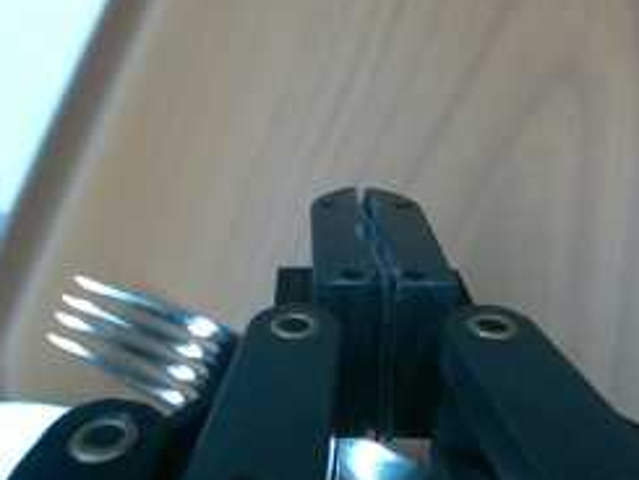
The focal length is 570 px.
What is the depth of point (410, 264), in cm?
8.6
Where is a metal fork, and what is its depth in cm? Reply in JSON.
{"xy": [155, 345], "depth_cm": 15.3}
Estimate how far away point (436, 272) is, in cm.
8.4
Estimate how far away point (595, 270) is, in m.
0.12
